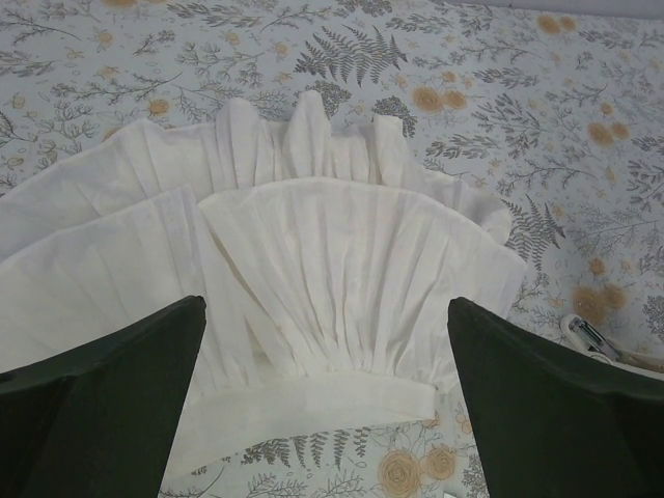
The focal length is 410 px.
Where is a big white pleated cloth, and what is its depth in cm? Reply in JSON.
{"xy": [328, 254], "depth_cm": 36.7}
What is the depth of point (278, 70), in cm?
47.6
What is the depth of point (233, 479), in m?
0.323
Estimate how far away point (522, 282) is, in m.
0.448
